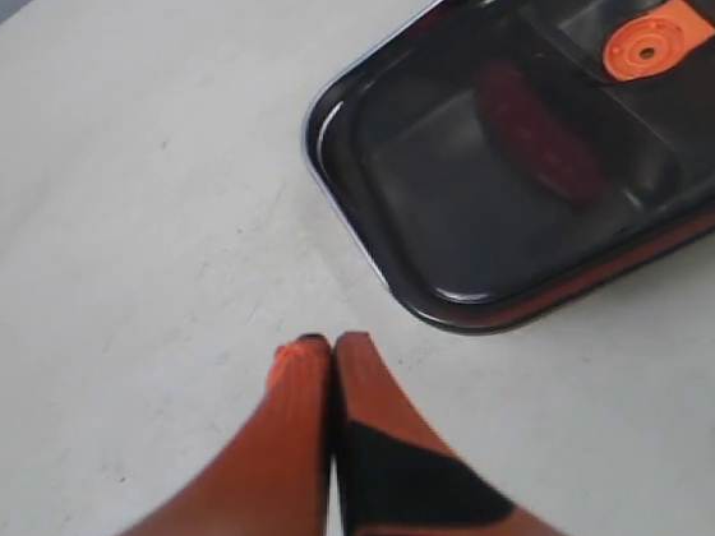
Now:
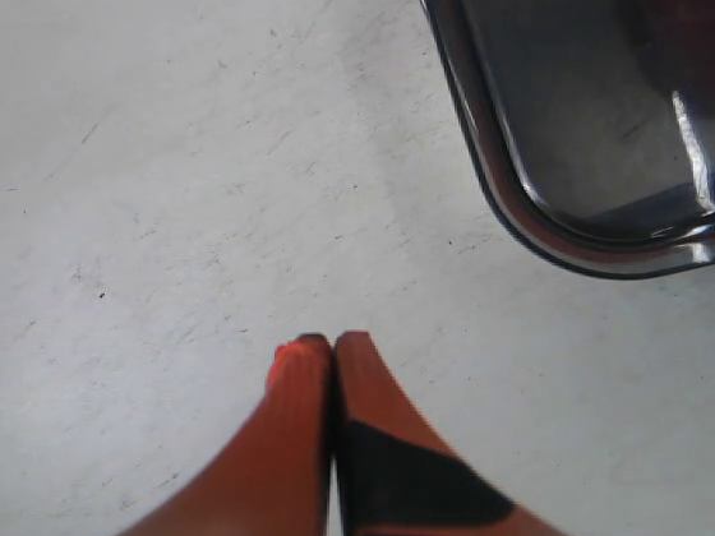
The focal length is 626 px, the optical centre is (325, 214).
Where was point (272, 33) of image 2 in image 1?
[239, 231]
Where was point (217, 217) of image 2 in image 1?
[211, 387]
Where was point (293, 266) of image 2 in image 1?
hidden
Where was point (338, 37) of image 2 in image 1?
[287, 222]
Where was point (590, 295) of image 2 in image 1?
[530, 382]
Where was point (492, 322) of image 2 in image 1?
[451, 426]
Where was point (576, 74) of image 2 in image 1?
[470, 203]
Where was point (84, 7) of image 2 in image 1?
[104, 248]
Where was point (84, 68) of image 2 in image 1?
[105, 292]
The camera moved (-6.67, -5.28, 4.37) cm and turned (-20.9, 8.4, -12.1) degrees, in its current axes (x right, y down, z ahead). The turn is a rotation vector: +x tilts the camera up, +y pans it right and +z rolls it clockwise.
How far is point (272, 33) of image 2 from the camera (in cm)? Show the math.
Same point in image 1: (239, 231)
Lens distortion: small
With the camera's turn undone = (239, 231) rotated by (20.9, -8.4, 12.1) degrees = (158, -39)
Shift in x = 158 - 272 = -114 px
Pixels from centre = 158 - 325 = -167 px
Depth = (focal length * move right - pixels from centre * move ahead) / shift = (626 * (-6.67) - (-167) * 4.37) / (-114) = (-4175.42 - (-729.79)) / (-114) = -3445.63 / (-114) = 30.2 cm
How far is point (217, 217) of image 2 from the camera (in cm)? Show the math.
Same point in image 1: (211, 387)
Lens distortion: small
With the camera's turn undone = (211, 387) rotated by (20.9, -8.4, 12.1) degrees = (106, 120)
Shift in x = 106 - 217 = -111 px
Pixels from centre = 106 - 325 = -219 px
Depth = (focal length * move right - pixels from centre * move ahead) / shift = (626 * (-6.67) - (-219) * 4.37) / (-111) = (-4175.42 - (-957.03)) / (-111) = -3218.39 / (-111) = 29.0 cm
